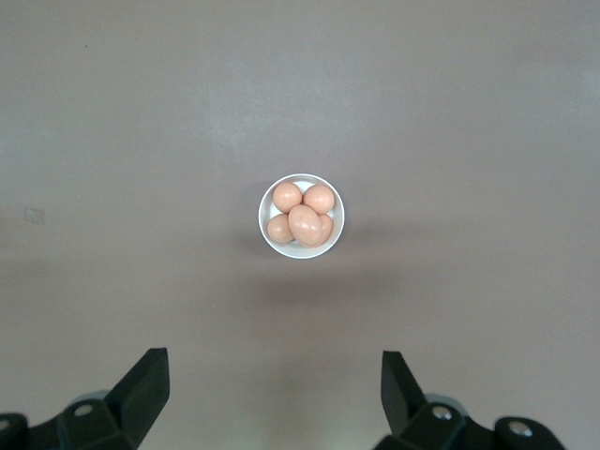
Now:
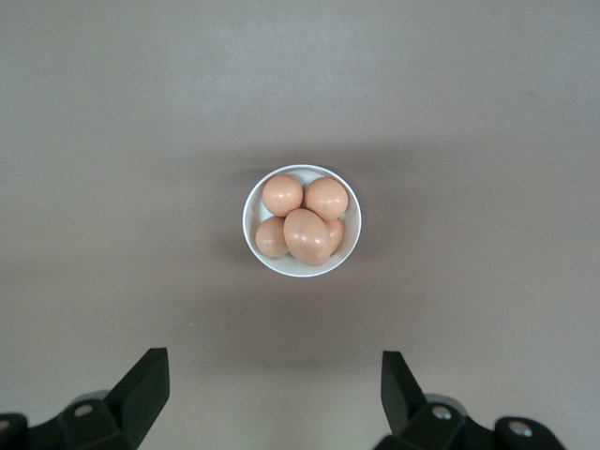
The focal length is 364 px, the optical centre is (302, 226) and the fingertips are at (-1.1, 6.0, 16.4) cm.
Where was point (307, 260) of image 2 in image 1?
[306, 241]
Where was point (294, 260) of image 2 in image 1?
[297, 243]
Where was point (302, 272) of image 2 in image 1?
[302, 254]
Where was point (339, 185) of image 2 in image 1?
[328, 189]
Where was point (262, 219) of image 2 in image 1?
[272, 216]
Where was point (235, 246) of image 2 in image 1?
[251, 237]
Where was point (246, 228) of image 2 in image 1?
[260, 221]
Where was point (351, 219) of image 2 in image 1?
[337, 215]
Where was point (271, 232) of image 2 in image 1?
[279, 222]
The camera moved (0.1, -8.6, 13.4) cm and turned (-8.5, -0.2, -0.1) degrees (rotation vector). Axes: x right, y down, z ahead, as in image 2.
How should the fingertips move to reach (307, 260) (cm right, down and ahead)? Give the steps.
Same point in image 1: (306, 241)
Lens distortion: small
Corrected for the turn = (306, 241) rotated by (8.5, 0.2, 0.1) degrees = (307, 187)
Disparity in y = 187 - 260 = -73 px
Pixels from centre = 187 - 226 = -39 px
Depth = (focal length · move down - pixels from centre · move ahead) / disparity = (364 · (-8.6) - (-39) · 13.4) / (-73) = (-3130.4 - (-522.6)) / (-73) = -2607.8 / (-73) = 35.7 cm
Right of the camera = (x - centre x) · depth / focal length = (307 - 302) · 35.7 / 364 = 0.5 cm
Down from the camera = (y - centre y) · depth / focal length = (260 - 226) · 35.7 / 364 = 3.3 cm
From the fingertips = (right, down, depth) - fingertips = (0.5, 3.3, 35.7) - (-1.1, 6.0, 16.4) = (1.6, -2.7, 19.3) cm
Between the fingers? no
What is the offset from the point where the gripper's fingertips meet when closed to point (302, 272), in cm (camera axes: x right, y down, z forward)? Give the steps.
Same point in image 1: (302, 254)
Lens distortion: small
Corrected for the turn = (302, 254) rotated by (8.5, 0.2, 0.1) degrees = (303, 200)
Disparity in y = 200 - 272 = -72 px
Pixels from centre = 200 - 226 = -26 px
Depth = (focal length · move down - pixels from centre · move ahead) / disparity = (364 · (-8.6) - (-26) · 13.4) / (-72) = (-3130.4 - (-348.4)) / (-72) = -2782 / (-72) = 38.6 cm
Right of the camera = (x - centre x) · depth / focal length = (302 - 302) · 38.6 / 364 = 0.0 cm
Down from the camera = (y - centre y) · depth / focal length = (272 - 226) · 38.6 / 364 = 4.9 cm
From the fingertips = (right, down, depth) - fingertips = (0.0, 4.9, 38.6) - (-1.1, 6.0, 16.4) = (1.1, -1.1, 22.2) cm
Between the fingers? no
